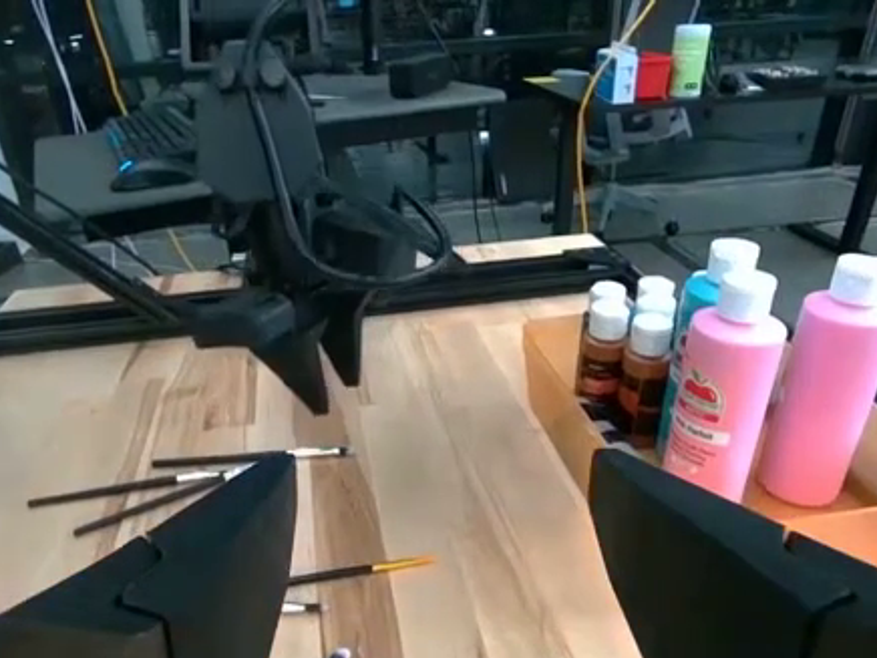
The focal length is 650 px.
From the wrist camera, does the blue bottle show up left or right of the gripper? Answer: Right
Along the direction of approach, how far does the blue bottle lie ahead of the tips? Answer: 0.293 m
